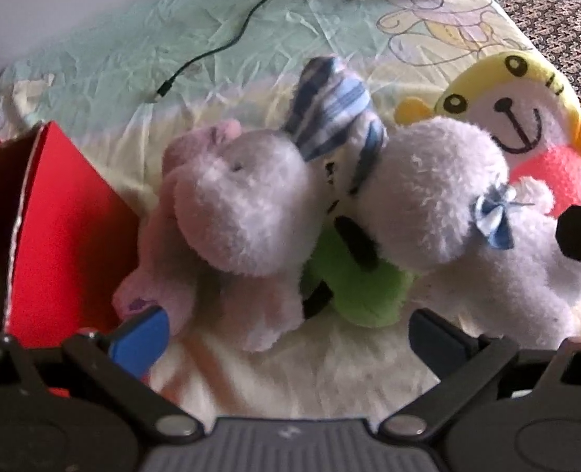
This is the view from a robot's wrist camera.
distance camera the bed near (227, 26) 41.5 cm
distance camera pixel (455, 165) 14.2 cm
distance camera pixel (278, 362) 24.4 cm
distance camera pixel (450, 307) 16.4 cm
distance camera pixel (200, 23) 42.9 cm
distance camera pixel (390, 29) 36.6 cm
